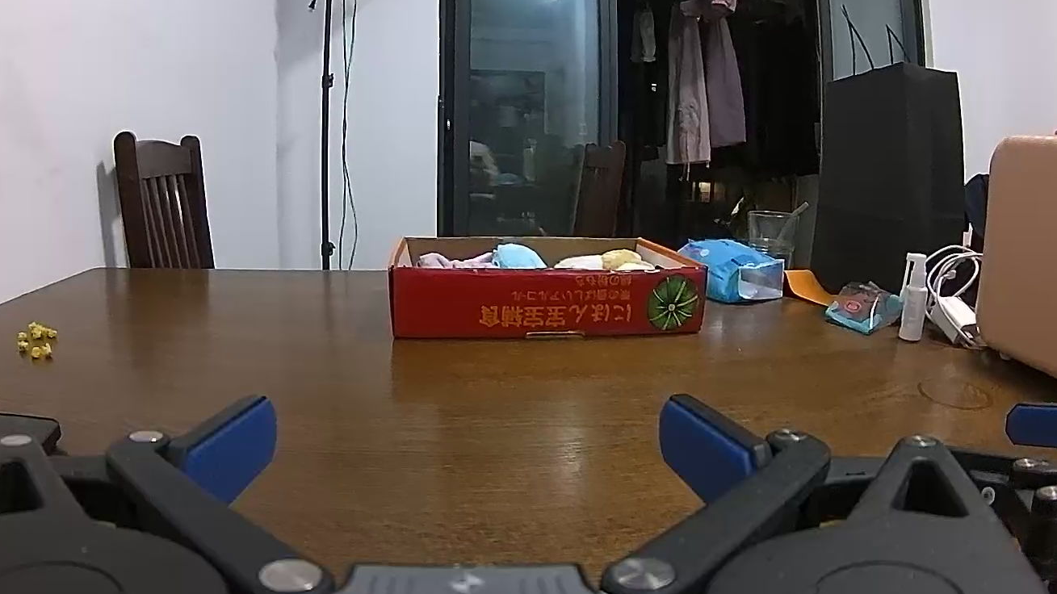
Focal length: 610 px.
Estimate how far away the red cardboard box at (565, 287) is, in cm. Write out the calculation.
True size ≈ 32.0 cm
Edges: (389, 287), (705, 287)
Size in the image = 705 - 389 = 316 px
Distance from the camera = focal length × true size / size in the image = 610 × 32.0 / 316 = 61.8 cm
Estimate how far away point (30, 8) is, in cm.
65.0
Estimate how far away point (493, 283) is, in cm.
57.8
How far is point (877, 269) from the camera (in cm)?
67.1
